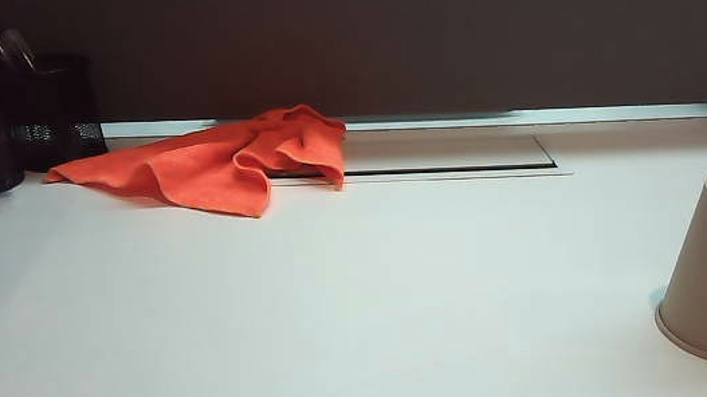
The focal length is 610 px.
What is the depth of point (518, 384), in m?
0.336
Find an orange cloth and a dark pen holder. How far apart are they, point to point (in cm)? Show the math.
Orange cloth: pixel (208, 171), depth ≈ 57.5 cm
Dark pen holder: pixel (44, 105), depth ≈ 58.8 cm
Difference in the image plane ≈ 17.3 cm
Depth difference = 58.8 − 57.5 = 1.3 cm
Straight-line distance = √(difference in the image plane² + depth difference²) = √(17.3² + 1.3²) = 17.3 cm
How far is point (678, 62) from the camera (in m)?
0.697
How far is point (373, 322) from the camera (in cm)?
38.8
